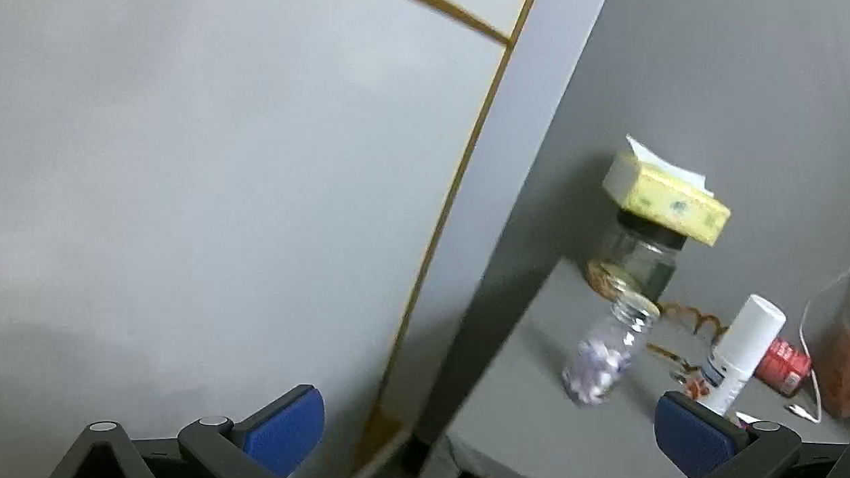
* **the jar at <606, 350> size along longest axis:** 9.2 centimetres.
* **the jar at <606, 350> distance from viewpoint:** 35.4 centimetres.
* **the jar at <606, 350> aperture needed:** 3.8 centimetres.
